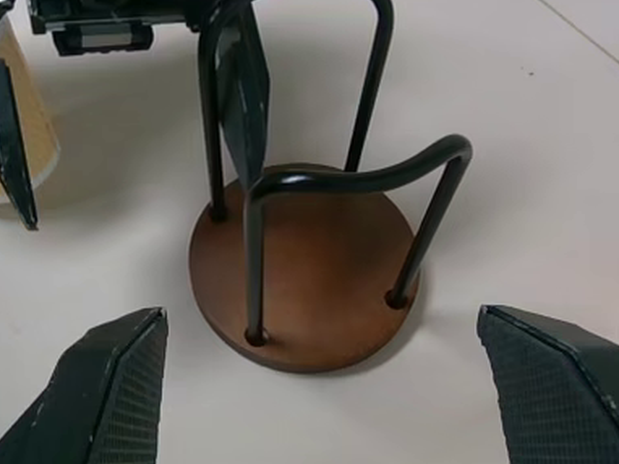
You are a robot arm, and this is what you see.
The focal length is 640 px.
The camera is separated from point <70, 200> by 30.2 cm.
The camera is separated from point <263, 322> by 27.4 cm.
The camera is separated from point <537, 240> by 31.7 cm.
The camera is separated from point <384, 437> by 26.2 cm.
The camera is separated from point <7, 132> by 18.7 cm.
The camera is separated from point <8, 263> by 28.2 cm.
